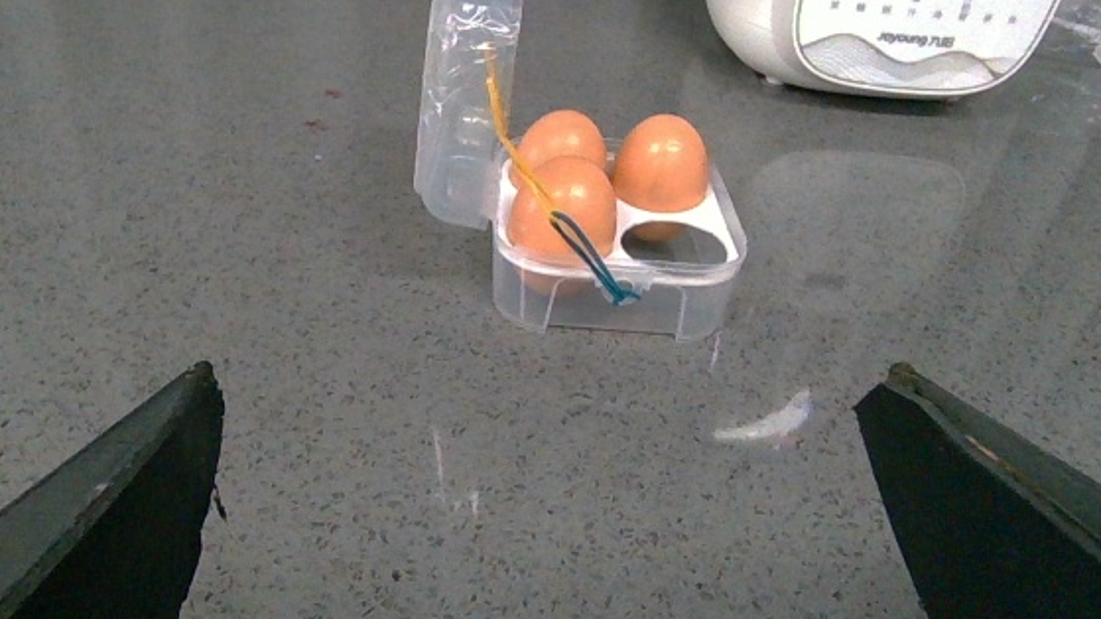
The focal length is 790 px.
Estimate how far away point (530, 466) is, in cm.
25.9
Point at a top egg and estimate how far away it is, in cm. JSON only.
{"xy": [662, 160], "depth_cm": 33.2}
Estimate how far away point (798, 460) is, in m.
0.267
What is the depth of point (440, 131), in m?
0.294
